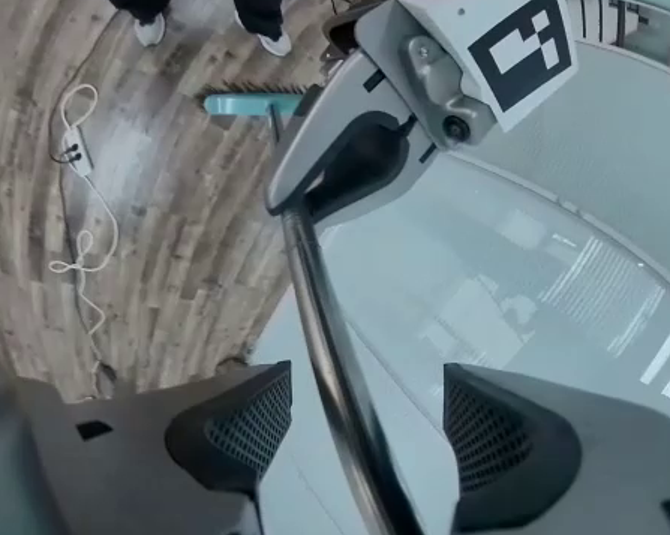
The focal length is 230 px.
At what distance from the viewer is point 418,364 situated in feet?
3.08

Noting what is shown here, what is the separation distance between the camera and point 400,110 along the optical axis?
0.10 m

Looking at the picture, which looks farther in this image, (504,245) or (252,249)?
(252,249)

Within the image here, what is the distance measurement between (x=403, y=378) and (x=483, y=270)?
60.8 centimetres

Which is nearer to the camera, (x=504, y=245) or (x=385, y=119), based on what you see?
(x=385, y=119)

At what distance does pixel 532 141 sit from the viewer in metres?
0.69

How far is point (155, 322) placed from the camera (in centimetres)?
126.5

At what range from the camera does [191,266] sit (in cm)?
118.9

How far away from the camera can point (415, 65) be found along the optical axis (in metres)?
0.08

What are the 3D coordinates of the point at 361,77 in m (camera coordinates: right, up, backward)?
(0.011, 0.090, -0.086)

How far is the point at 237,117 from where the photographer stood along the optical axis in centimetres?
85.1

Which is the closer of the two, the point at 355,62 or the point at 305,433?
the point at 355,62

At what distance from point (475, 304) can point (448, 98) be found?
92.3 centimetres

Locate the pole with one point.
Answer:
[324,360]

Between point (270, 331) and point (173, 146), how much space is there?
55.88 inches

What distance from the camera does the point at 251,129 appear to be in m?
0.91

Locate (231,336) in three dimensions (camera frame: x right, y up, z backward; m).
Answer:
(-0.819, -0.544, -1.701)

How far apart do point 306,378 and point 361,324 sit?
562 mm
